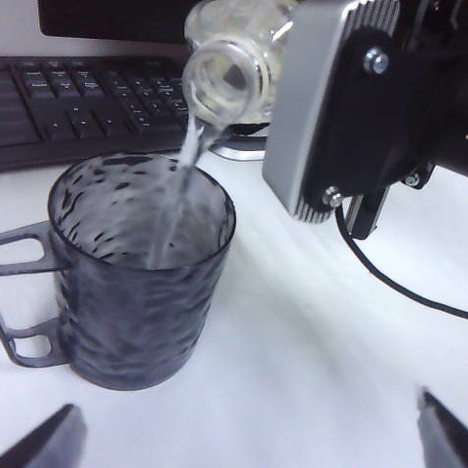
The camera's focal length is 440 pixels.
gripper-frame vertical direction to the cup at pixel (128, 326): Down.
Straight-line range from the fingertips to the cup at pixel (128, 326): 9.6 centimetres.
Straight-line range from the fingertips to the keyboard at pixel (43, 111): 31.5 centimetres.
